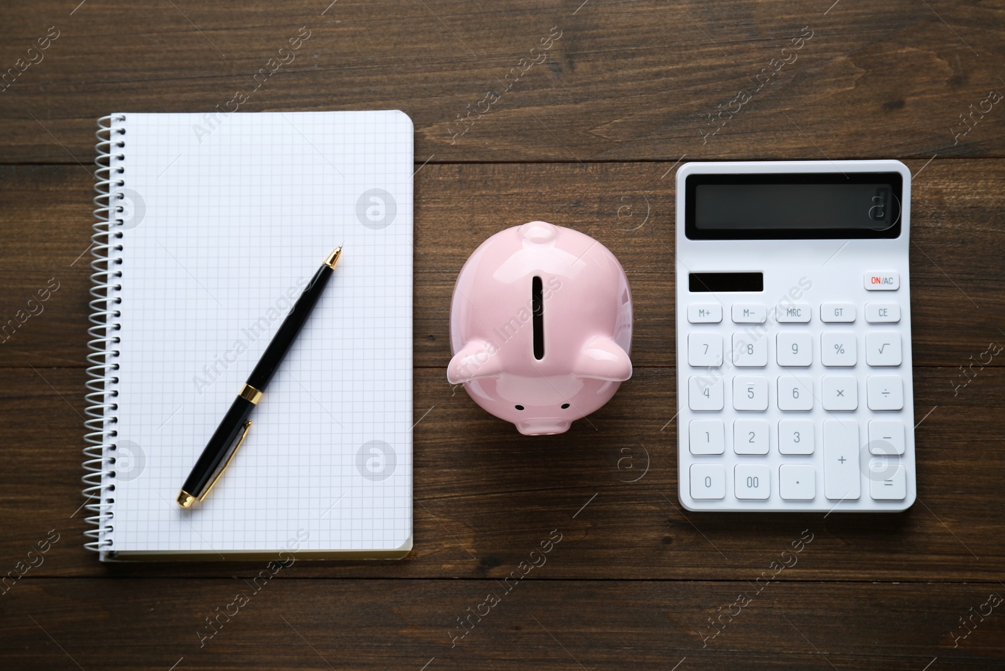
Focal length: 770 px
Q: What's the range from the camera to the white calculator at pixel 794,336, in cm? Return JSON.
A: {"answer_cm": 35}
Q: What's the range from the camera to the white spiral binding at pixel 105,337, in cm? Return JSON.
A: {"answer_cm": 37}
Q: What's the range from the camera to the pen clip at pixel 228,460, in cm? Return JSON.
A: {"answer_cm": 36}
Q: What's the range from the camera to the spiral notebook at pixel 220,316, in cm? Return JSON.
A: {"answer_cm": 37}
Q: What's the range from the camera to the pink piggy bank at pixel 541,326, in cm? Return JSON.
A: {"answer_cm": 28}
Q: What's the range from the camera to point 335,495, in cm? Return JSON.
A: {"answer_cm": 36}
